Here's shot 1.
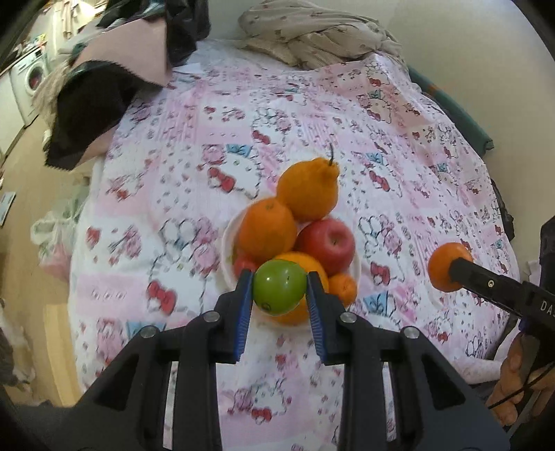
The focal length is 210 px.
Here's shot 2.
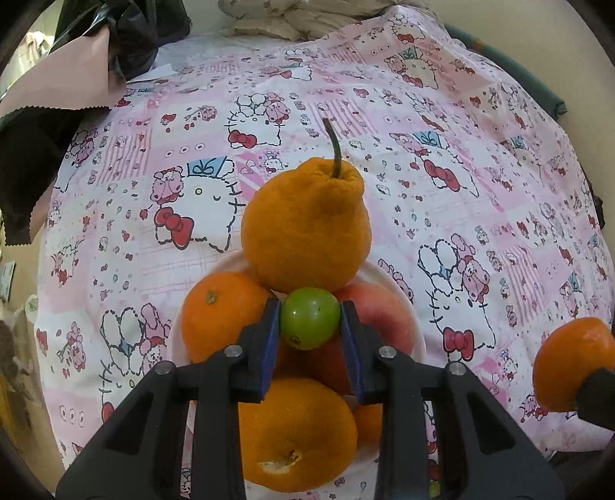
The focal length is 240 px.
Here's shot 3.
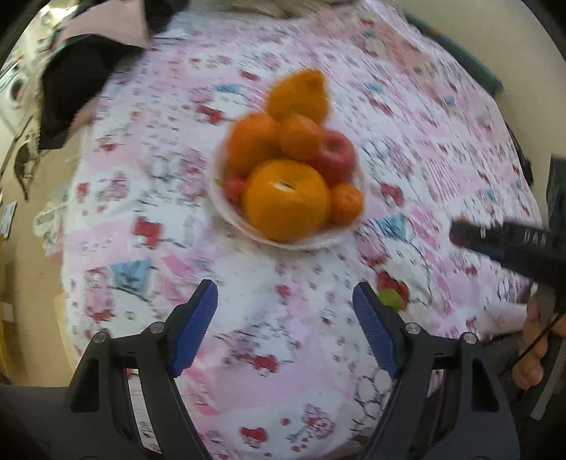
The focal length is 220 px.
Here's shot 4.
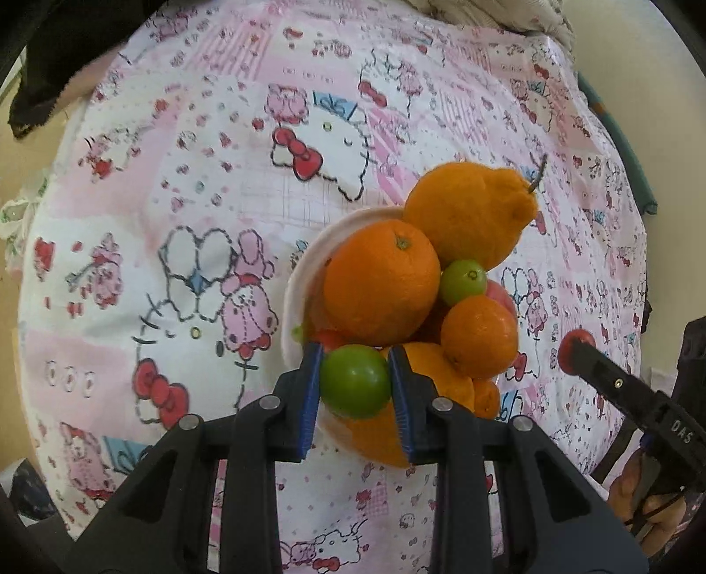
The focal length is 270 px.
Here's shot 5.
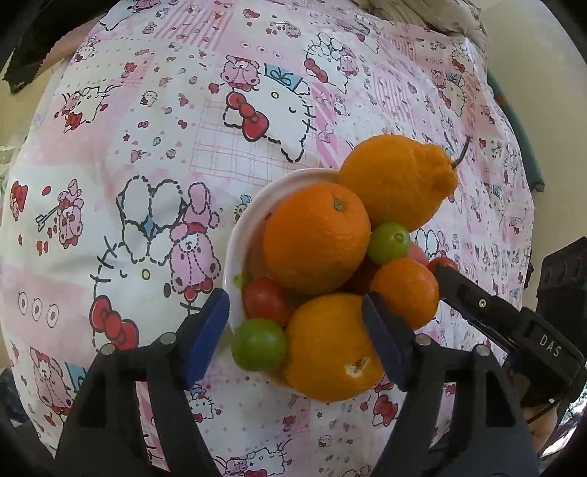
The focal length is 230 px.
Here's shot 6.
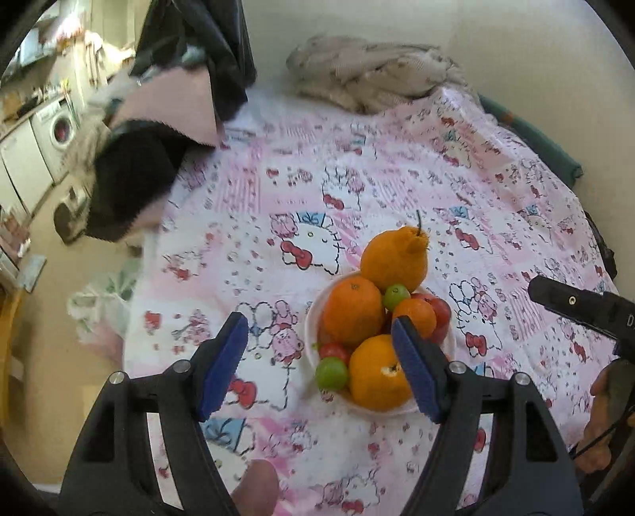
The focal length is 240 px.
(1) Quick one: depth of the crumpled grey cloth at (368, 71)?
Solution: 76.4 centimetres
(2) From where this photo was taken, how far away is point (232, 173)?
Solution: 45.6 centimetres
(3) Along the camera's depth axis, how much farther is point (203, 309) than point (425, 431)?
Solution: 7.0 centimetres
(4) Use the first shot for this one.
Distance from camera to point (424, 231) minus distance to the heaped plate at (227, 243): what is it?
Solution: 11.6 centimetres
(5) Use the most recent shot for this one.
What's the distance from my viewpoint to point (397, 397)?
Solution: 19.2 centimetres
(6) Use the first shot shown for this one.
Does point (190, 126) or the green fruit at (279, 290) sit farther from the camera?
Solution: Point (190, 126)
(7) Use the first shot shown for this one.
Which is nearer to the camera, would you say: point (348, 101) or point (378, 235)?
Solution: Point (378, 235)
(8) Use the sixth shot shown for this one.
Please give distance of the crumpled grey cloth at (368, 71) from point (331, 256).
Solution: 85.1 centimetres
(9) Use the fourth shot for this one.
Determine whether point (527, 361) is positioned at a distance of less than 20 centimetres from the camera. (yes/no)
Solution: No
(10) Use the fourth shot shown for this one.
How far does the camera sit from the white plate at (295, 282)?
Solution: 16.5 centimetres
